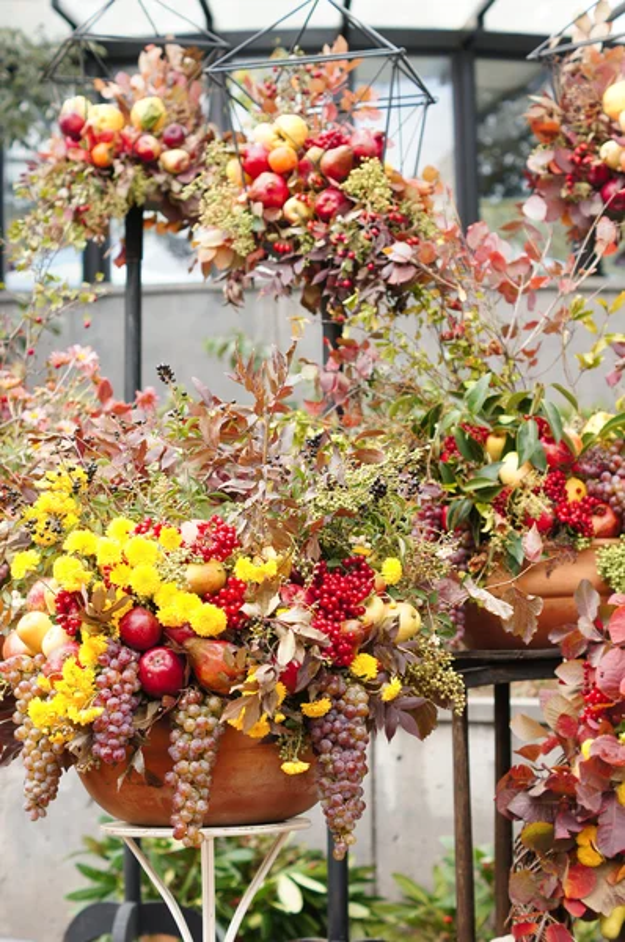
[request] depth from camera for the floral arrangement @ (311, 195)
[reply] 327cm
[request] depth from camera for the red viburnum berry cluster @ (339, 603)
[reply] 255cm
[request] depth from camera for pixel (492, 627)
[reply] 310cm
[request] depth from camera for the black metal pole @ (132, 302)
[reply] 376cm
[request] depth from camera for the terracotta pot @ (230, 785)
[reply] 258cm
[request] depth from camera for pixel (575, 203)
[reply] 346cm
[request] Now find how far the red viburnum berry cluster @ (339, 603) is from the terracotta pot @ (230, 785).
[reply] 33cm
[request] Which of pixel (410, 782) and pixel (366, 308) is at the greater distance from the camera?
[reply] pixel (410, 782)
